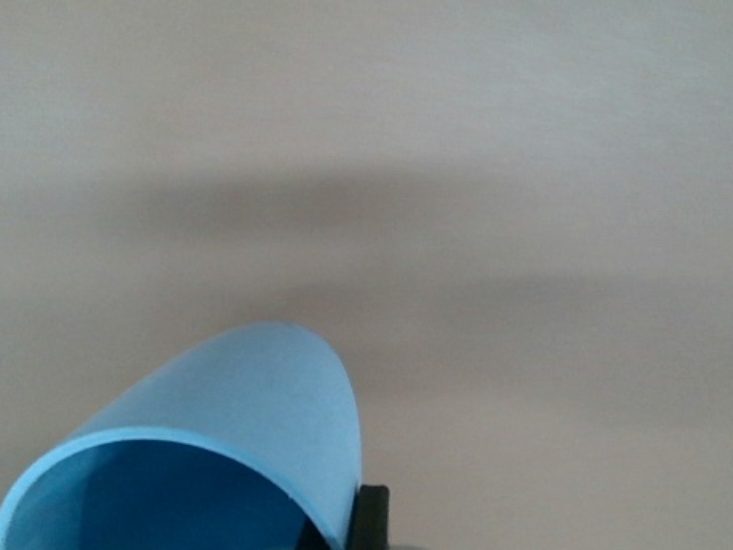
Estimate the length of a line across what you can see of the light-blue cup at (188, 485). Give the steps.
Real size ≈ 6.6 cm
Opposite edges: (27, 470), (350, 502)
Size in the image = √((350 - 27)² + (502 - 470)²) = 325 px
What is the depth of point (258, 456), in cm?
11.9
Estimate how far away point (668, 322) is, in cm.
32.6
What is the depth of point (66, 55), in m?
0.315
